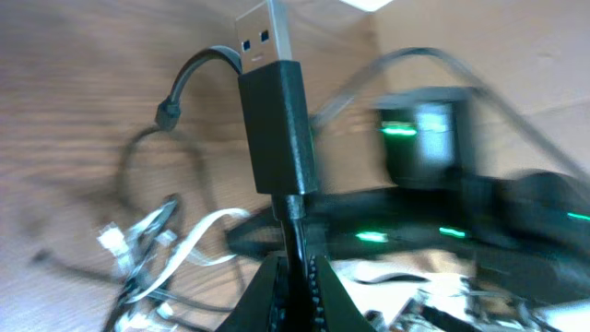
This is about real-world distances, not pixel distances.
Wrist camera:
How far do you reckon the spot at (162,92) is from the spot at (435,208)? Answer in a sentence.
In the real scene, the spot at (162,92) and the spot at (435,208) are separated by 35.0 centimetres, point to point.
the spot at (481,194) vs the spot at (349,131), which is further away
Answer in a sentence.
Between the spot at (481,194) and the spot at (349,131), the greater distance from the camera belongs to the spot at (349,131).
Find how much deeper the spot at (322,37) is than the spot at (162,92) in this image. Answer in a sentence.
Depth-wise, the spot at (322,37) exceeds the spot at (162,92) by 29.6 centimetres.
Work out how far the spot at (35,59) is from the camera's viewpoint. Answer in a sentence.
Seen from the camera, the spot at (35,59) lies at a depth of 30.0 centimetres.
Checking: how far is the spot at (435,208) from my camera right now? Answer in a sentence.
The spot at (435,208) has a depth from the camera of 22.1 centimetres.
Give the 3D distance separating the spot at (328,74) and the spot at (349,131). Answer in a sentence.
distance from the spot at (328,74) to the spot at (349,131) is roughly 13.9 centimetres
